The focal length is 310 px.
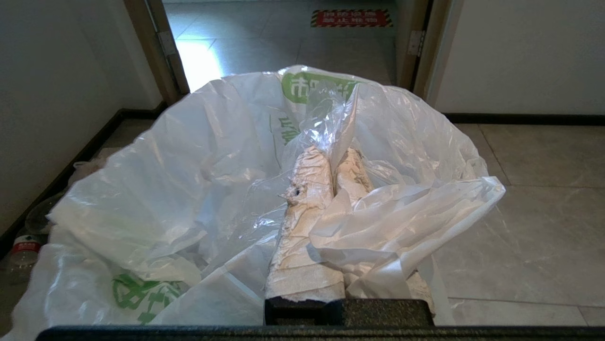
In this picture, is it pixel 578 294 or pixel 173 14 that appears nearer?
pixel 578 294

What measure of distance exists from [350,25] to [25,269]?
2.265 meters

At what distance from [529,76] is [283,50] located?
1346 millimetres

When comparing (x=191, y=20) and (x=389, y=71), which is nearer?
(x=389, y=71)

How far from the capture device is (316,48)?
6.530ft

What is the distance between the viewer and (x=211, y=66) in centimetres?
184.0

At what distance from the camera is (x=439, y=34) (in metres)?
1.137

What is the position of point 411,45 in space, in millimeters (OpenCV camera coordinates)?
(464, -543, 1295)

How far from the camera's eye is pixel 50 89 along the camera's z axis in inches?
41.73

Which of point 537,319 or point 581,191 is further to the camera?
point 581,191

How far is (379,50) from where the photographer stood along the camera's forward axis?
191.4 centimetres

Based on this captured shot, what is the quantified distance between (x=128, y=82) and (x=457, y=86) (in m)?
1.379

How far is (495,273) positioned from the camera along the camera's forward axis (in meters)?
0.819

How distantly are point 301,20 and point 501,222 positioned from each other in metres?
2.079

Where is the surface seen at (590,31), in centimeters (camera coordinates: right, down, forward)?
(98.9, -48.4, 104.1)

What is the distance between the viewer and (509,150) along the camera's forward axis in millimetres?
1174

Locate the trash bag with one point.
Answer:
(227,157)

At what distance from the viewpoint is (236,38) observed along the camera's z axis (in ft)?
7.063
